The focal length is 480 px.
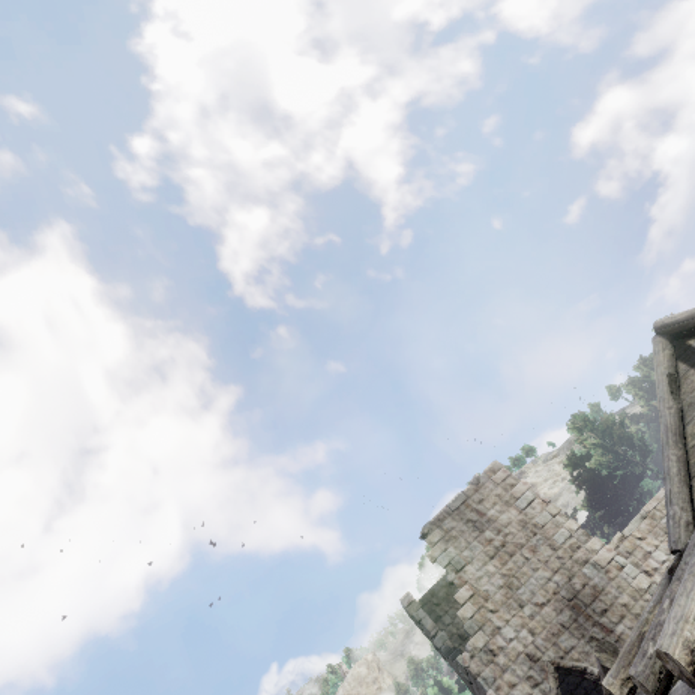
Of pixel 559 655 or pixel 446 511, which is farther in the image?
pixel 446 511

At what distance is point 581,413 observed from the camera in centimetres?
5084

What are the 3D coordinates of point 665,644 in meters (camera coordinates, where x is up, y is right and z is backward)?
(-2.82, 3.01, -4.42)

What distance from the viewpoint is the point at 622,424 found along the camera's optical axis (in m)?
47.4

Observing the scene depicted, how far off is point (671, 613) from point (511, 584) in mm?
12362

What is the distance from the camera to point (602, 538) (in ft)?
184

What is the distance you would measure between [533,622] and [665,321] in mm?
9899

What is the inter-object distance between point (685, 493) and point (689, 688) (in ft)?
18.1

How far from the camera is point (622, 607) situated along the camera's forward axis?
14343mm

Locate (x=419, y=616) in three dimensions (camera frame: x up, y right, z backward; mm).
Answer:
(-11023, 2979, -19219)

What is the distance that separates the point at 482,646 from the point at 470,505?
4677mm

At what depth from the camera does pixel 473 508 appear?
58.0 feet

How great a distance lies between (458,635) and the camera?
19.7 meters

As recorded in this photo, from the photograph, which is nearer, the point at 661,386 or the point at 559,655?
the point at 661,386

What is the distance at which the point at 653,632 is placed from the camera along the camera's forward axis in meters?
6.26

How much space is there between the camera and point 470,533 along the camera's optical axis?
17067 millimetres

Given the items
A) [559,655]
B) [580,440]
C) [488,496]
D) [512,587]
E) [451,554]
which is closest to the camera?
[559,655]

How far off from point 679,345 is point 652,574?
8956 millimetres

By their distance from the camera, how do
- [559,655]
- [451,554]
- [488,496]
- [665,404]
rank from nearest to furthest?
[665,404] < [559,655] < [451,554] < [488,496]

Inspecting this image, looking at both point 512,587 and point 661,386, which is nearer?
point 661,386

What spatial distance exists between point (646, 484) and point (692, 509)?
5774cm

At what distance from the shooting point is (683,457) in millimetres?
9634

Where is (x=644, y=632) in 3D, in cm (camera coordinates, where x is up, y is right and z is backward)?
(-486, 506, -796)
